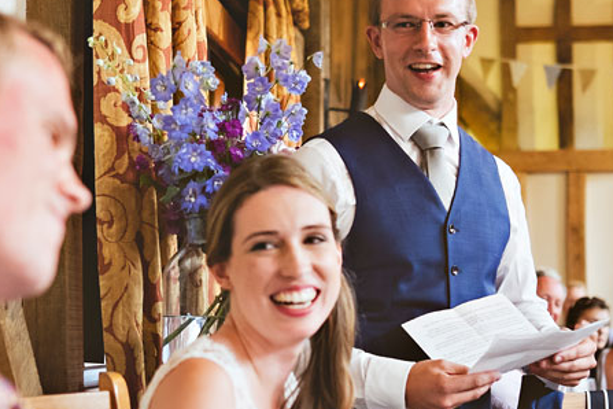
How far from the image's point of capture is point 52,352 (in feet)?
7.62

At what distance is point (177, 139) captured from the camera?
218 cm

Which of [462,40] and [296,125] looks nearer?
[462,40]

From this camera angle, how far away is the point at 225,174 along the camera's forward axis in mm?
2199

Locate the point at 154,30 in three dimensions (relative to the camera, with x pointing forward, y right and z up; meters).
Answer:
(2.59, -0.38, 0.43)

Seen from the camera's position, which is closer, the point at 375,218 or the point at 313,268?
the point at 313,268

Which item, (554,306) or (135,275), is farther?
(554,306)

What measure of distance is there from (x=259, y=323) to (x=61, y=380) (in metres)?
1.02

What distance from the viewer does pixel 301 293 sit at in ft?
4.75

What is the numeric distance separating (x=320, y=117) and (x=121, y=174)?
3.29 m

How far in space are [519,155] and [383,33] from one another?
258 inches

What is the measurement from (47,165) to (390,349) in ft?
3.96

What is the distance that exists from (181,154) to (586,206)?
6719 mm

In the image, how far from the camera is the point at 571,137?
858cm

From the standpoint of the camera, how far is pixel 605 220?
8378 millimetres

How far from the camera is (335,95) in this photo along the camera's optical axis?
695 centimetres

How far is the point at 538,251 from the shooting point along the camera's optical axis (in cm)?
852

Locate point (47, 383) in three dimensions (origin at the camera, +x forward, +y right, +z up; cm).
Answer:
(233, -59, -40)

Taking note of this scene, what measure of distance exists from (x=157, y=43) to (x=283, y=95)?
214 centimetres

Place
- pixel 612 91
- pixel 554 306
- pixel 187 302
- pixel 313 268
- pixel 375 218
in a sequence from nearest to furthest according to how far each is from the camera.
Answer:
pixel 313 268 → pixel 375 218 → pixel 187 302 → pixel 554 306 → pixel 612 91

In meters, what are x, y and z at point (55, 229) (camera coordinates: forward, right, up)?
(0.75, -0.18, -0.02)

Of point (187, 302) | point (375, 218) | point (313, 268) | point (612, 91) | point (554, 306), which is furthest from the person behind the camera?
point (612, 91)

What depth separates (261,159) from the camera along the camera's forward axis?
154 cm
